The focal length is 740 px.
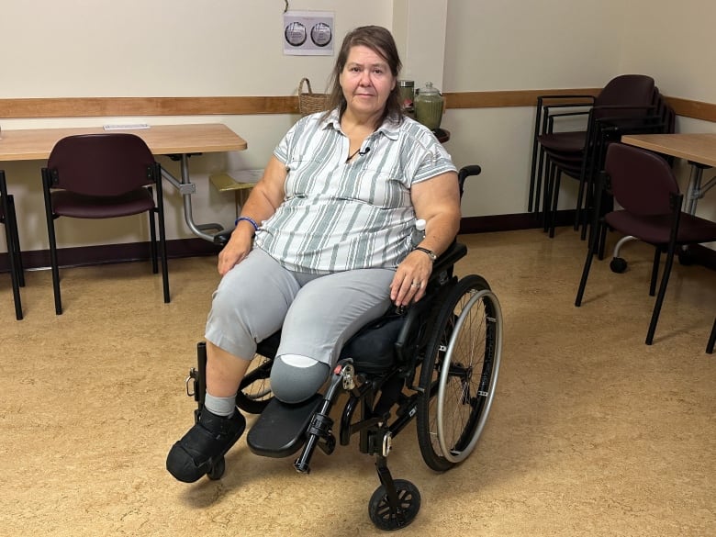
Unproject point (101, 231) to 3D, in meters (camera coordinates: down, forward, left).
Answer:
(-0.18, 3.73, 1.29)

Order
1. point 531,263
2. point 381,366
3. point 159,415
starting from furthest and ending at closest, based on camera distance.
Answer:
1. point 531,263
2. point 159,415
3. point 381,366

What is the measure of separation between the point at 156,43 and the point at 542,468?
2.63 m

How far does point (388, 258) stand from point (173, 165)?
206 centimetres

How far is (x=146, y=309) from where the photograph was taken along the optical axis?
10.6 feet

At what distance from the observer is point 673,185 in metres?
2.78

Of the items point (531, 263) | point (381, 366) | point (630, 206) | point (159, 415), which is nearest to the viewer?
point (381, 366)

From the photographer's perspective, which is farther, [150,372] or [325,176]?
[150,372]

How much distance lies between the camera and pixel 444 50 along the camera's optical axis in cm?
399

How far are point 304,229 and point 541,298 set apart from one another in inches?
67.4

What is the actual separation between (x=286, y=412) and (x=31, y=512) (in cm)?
76

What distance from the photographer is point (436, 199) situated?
2109mm

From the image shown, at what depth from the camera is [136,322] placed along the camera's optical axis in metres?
3.09

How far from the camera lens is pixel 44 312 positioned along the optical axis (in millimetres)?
3176

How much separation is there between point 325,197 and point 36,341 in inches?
58.8

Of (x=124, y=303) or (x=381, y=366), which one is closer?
(x=381, y=366)

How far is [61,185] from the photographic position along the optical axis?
299 centimetres

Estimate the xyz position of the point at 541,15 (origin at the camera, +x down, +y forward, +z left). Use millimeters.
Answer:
(-1423, 4184, -1029)

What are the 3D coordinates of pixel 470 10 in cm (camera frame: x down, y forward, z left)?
(-139, 402, -61)

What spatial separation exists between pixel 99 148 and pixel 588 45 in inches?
113

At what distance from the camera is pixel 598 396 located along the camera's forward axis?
260 centimetres

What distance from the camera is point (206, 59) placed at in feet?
12.0

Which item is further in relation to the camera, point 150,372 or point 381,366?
point 150,372
